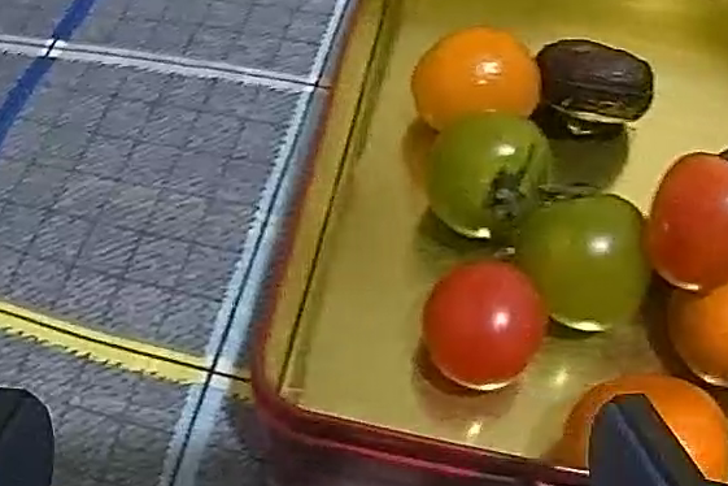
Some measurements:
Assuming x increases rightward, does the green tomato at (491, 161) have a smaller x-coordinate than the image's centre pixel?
No.
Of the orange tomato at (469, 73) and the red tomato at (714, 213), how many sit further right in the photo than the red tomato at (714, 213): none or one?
None.
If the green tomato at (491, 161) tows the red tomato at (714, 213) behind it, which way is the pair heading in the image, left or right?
Left.
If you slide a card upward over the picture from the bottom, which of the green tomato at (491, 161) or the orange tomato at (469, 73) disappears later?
The orange tomato.
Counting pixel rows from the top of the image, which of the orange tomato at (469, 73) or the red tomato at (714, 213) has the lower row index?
The orange tomato.
